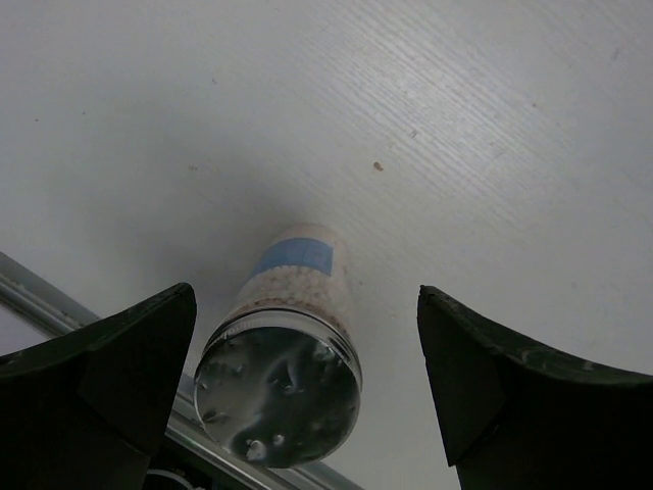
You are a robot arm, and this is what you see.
Depth reading at the point at (526, 134)?

24.8 cm

Estimate how far from the lens the point at (203, 148) is.

25.8 cm

Please report the distance between the lens and the metal rail @ (41, 306).

29.0 cm

Is the point at (164, 420) in excess of 5 cm from the lens?

yes

Is the camera more than 5.1 cm away from the point at (458, 436)?

yes

What distance is the white blue-banded bottle @ (291, 343) from the camera at?

12.6 cm

i need the depth for the point at (342, 32)

23.7 cm

What distance is the point at (181, 475) from the camera at?

31.0 cm

